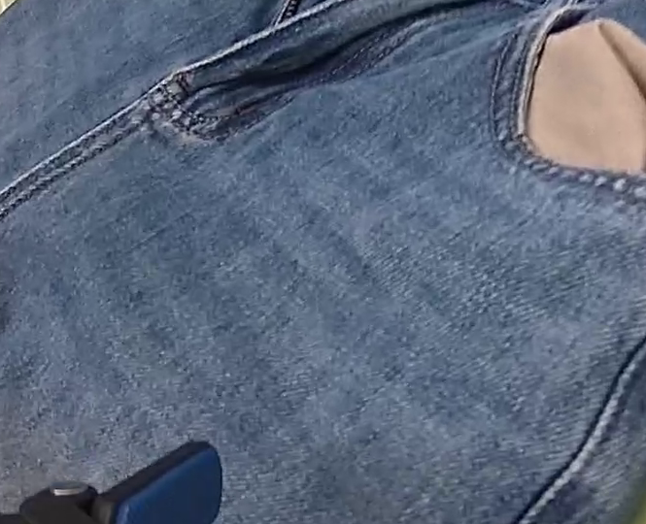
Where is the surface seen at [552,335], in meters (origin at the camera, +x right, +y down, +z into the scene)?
(0.048, 0.016, 0.148)

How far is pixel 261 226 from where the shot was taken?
211 millimetres

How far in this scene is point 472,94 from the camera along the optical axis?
0.201 m

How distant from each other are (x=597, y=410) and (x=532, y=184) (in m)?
0.061

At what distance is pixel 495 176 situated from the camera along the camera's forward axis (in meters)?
0.181

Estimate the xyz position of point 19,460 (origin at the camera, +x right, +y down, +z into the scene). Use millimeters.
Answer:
(-92, 57, 196)

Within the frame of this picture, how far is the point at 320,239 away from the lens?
7.82 inches

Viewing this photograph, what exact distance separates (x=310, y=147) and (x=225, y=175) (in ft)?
0.096

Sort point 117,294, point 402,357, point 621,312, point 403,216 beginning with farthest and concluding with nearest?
point 117,294 → point 403,216 → point 402,357 → point 621,312

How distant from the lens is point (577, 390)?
0.140m

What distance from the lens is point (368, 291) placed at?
181 mm

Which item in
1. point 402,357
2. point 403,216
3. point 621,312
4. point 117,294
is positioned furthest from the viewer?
point 117,294

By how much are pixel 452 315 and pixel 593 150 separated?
0.056 meters

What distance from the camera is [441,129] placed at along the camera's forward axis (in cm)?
20.0

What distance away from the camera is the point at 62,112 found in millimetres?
268

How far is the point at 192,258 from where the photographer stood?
21.4 centimetres

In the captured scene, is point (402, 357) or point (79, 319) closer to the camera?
point (402, 357)

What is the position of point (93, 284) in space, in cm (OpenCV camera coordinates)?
(-7.2, 0.7, 21.9)

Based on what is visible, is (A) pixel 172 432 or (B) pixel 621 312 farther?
(A) pixel 172 432

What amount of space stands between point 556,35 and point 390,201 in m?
0.066

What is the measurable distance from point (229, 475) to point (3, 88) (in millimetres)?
247

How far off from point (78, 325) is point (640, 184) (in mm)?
164

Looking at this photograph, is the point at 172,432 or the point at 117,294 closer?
the point at 172,432
